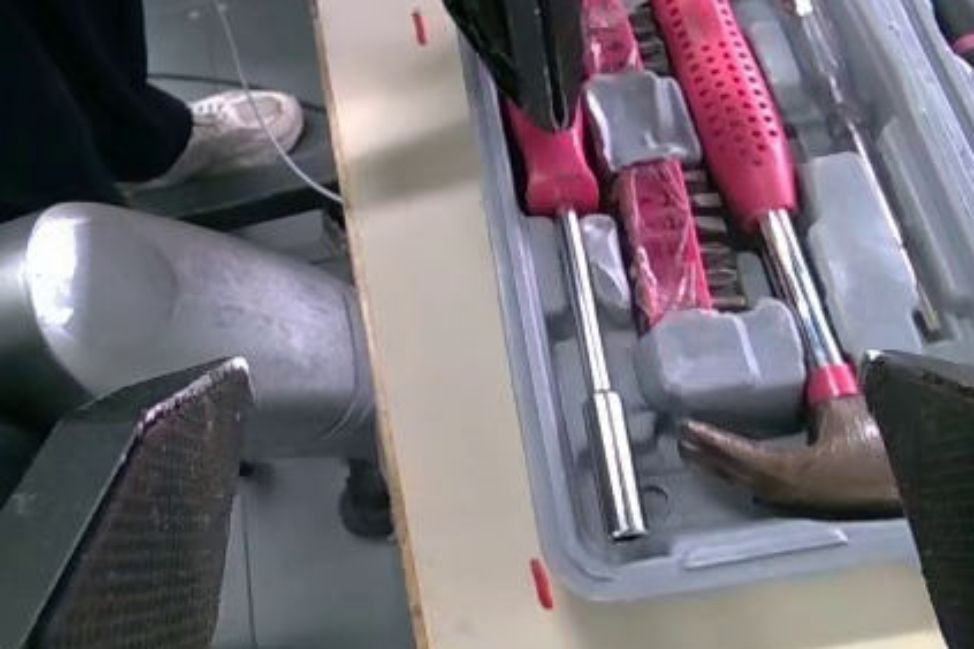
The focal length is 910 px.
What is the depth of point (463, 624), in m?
0.212
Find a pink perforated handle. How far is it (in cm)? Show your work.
Position in the image: (737, 120)
Edges: (684, 93), (759, 68)
Size in the image = √((759 - 684)² + (93 - 68)²) = 79 px
True size ≈ 2.1 cm
Distance = focal length · true size / size in the image = 910 · 2.1 / 79 = 24.2 cm
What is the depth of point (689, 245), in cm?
22.5
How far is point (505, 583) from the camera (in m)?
0.214
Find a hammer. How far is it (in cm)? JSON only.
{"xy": [834, 477], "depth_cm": 19.3}
